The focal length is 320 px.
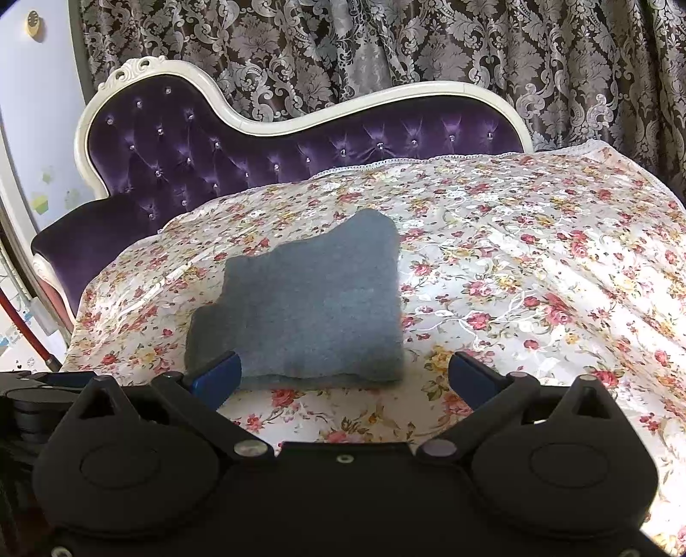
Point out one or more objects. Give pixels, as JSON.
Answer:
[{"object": "red pole", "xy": [26, 330]}]

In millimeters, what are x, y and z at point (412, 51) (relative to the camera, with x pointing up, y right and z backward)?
(606, 166, -653)

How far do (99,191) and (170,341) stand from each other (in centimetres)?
67.5

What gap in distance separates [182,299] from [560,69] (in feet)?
3.216

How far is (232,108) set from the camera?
0.778 metres

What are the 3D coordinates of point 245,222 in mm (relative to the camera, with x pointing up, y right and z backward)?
(130, -202, -612)

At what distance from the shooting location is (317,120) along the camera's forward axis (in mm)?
752

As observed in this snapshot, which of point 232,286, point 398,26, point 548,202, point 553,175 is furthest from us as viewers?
point 398,26

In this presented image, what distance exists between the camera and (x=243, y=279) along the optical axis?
0.355 metres

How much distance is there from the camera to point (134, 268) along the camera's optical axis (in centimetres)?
57.4

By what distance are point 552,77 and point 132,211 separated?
1.184 metres

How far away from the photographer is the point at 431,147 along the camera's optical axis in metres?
0.719

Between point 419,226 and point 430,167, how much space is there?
0.268 m

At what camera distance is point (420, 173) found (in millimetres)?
628

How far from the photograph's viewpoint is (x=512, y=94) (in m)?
0.640

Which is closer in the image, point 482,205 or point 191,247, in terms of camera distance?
point 482,205

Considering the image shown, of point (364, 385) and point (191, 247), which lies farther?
point (191, 247)

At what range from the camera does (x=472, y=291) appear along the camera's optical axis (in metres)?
0.298
